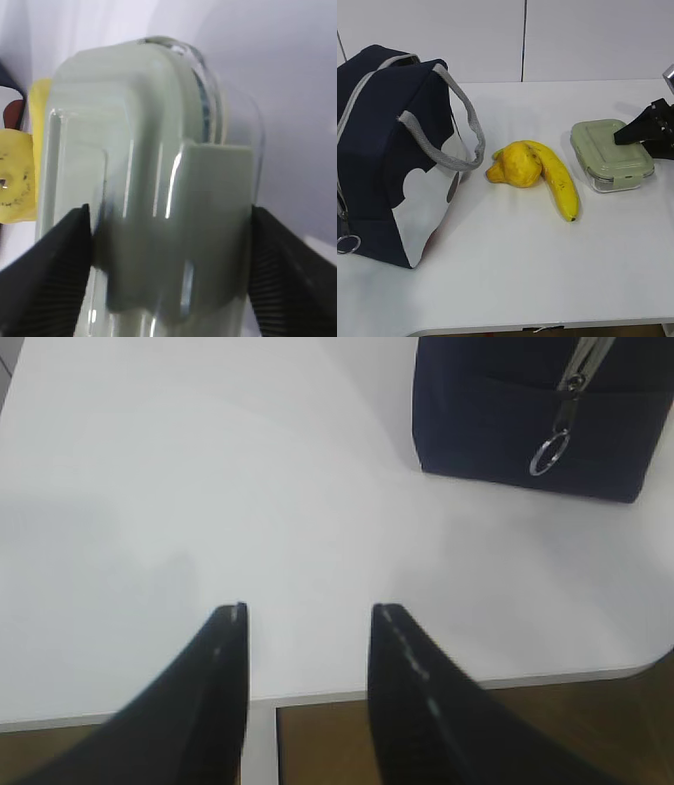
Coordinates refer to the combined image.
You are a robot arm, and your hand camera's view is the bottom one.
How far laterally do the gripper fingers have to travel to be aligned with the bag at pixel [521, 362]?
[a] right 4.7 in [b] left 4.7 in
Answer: a
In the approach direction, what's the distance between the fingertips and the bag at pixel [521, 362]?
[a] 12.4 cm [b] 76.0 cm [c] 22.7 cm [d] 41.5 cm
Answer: c
